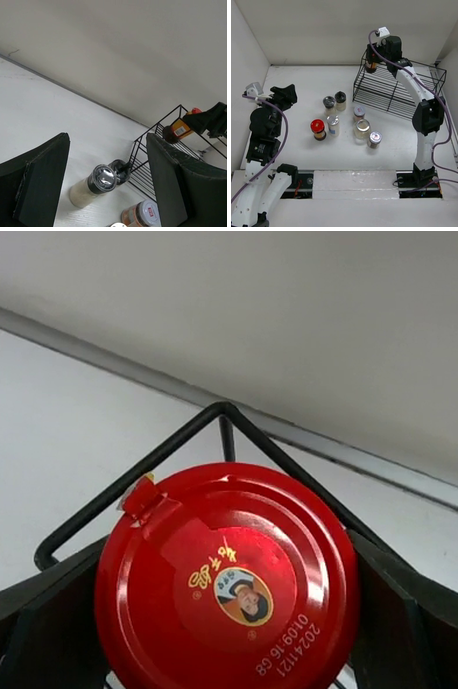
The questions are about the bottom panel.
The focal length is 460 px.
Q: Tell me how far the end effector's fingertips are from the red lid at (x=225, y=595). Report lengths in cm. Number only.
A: 4.2
